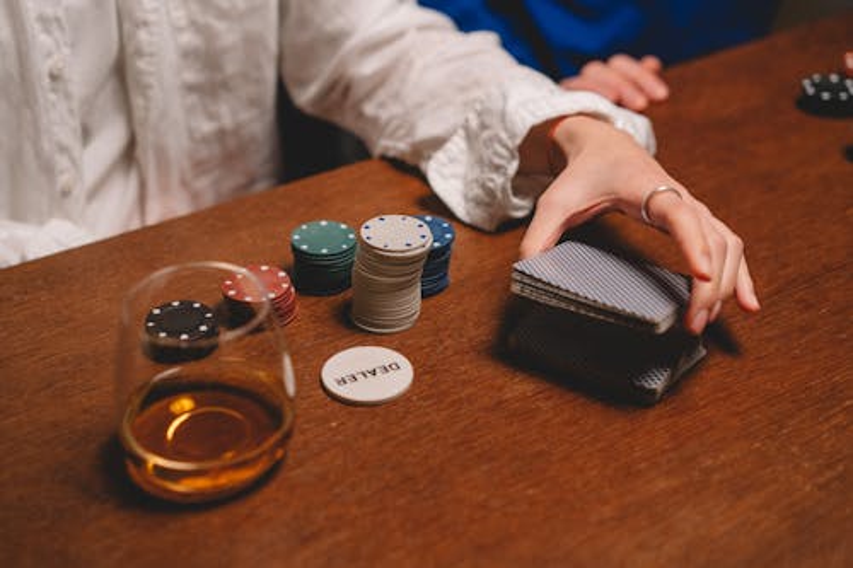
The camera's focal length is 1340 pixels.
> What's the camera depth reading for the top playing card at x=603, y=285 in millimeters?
About 743 mm.
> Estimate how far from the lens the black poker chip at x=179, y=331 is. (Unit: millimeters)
Roughly 685 mm.
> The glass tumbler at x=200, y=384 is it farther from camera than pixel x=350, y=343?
no
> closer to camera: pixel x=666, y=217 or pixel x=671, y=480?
Pixel x=671, y=480 is nearer.
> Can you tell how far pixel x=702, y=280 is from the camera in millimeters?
Looks like 742 mm.
